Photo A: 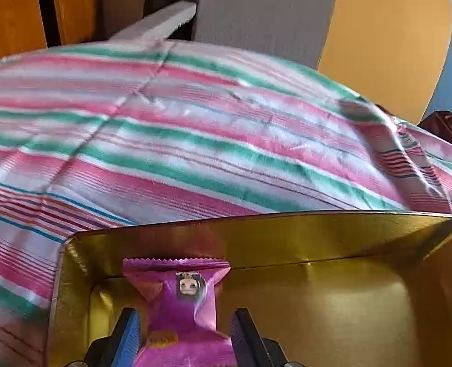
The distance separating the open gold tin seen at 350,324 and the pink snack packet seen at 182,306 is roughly 117 millimeters.
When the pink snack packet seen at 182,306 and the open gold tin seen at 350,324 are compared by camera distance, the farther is the open gold tin.
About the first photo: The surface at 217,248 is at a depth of 147 millimeters.
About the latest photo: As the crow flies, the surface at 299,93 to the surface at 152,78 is 180 millimeters.
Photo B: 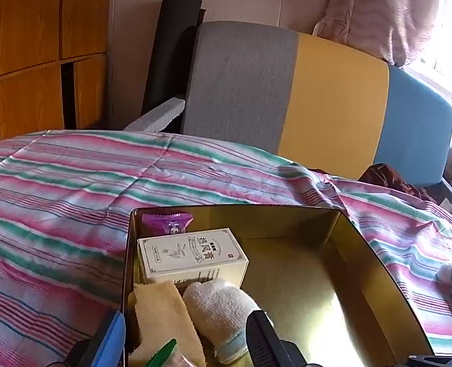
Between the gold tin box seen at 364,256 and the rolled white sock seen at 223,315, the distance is 211 millimeters.
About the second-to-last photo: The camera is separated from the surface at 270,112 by 299 millimeters.
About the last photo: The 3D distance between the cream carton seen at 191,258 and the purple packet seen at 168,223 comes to 69 millimeters.
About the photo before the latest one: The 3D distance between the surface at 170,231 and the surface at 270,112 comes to 211 millimeters.
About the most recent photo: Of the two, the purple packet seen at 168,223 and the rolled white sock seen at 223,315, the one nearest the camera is the rolled white sock.
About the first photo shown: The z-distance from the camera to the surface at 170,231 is 130 millimeters.
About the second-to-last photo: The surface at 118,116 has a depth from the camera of 266 millimeters.
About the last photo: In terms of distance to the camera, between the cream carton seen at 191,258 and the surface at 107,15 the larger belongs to the surface at 107,15.
